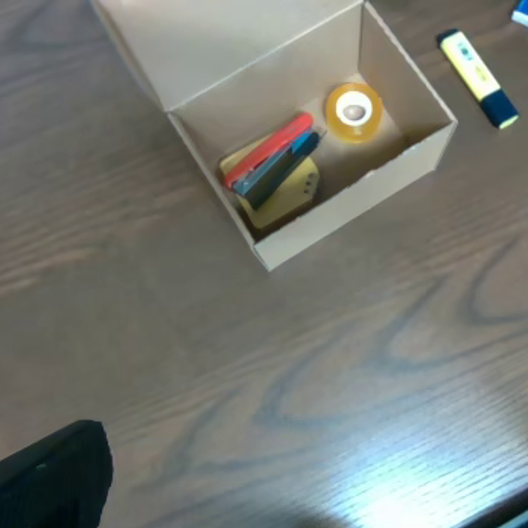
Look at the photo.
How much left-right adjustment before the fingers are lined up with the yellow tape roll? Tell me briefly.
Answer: Best guess: 2.1 centimetres right.
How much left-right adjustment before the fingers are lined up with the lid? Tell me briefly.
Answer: Best guess: 11.8 centimetres left.
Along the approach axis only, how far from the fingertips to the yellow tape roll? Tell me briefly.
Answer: Close to 43.9 centimetres.
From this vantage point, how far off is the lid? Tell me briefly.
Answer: Roughly 41.5 centimetres from the viewpoint.
